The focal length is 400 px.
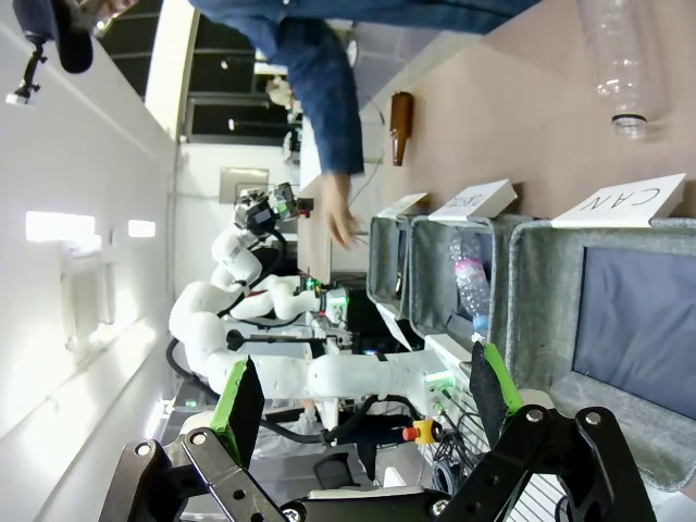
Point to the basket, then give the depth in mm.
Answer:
(529, 326), 412 mm

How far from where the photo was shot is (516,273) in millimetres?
404

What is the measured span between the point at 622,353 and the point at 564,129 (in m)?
0.277

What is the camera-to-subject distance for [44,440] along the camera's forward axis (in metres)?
1.747

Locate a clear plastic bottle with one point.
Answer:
(620, 56)

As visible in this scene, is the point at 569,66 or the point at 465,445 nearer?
the point at 569,66

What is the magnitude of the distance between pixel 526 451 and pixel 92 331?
3322 mm

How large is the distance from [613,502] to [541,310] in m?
0.385

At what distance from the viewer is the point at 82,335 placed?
8.238 ft

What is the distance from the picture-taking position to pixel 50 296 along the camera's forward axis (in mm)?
2156

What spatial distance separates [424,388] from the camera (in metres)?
0.910

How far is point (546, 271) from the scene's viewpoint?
0.408 meters

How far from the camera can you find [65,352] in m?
2.242

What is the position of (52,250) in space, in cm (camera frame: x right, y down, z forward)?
(-199.0, -15.4, 223.1)

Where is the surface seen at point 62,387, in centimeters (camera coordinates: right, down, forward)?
(-186.8, 77.1, 212.1)

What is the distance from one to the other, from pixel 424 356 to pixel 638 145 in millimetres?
687

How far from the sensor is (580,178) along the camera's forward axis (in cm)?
40.1
